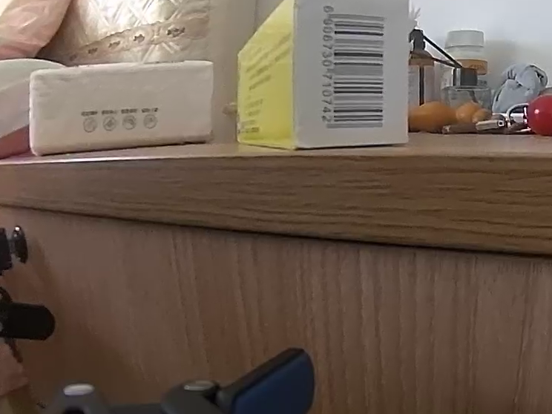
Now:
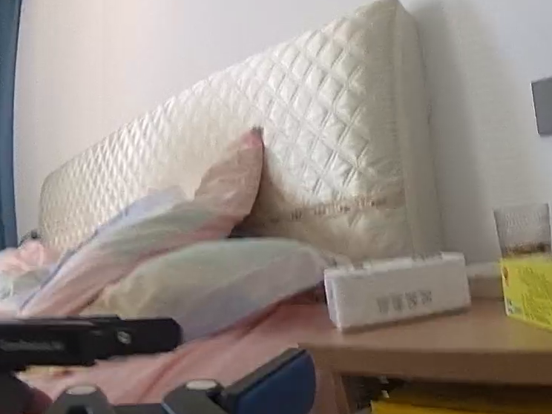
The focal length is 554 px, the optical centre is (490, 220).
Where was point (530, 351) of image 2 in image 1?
[184, 159]
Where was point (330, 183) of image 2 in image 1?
[130, 9]
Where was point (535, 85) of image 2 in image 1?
out of view
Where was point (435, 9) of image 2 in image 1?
out of view
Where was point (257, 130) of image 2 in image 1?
out of view
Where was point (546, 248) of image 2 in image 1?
hidden
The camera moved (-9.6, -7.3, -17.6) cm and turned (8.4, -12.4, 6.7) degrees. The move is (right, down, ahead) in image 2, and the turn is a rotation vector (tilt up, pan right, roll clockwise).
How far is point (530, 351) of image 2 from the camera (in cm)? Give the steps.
Match in image 1: (184, 159)
Lens distortion: too large to triangulate
Depth by eye ≈ 37.0 cm
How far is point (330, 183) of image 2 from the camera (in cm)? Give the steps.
Match in image 1: (130, 9)
Lens distortion: too large to triangulate
Depth by eye ≈ 86.2 cm
